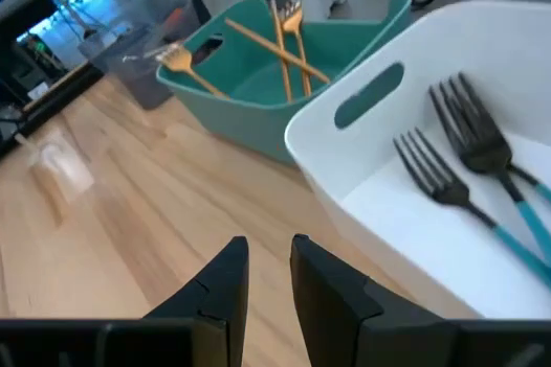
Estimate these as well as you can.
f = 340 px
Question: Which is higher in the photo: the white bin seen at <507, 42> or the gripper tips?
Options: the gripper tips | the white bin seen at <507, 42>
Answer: the white bin seen at <507, 42>

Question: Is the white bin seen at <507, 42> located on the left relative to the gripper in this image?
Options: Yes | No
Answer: No

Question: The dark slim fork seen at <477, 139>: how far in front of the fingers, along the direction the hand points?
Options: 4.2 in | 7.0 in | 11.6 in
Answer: 4.2 in

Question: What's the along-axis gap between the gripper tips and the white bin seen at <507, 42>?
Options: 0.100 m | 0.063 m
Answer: 0.100 m

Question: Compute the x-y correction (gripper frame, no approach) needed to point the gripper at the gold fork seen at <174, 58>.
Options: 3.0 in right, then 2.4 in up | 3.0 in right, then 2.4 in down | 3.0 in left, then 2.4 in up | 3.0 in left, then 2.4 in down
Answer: 3.0 in left, then 2.4 in up

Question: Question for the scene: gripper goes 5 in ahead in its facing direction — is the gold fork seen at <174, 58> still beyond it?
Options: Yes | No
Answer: Yes

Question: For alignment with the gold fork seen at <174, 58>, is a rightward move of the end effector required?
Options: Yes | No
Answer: No

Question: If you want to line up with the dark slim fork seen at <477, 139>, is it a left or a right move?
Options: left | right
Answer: right

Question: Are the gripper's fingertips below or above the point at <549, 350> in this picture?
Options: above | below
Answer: above

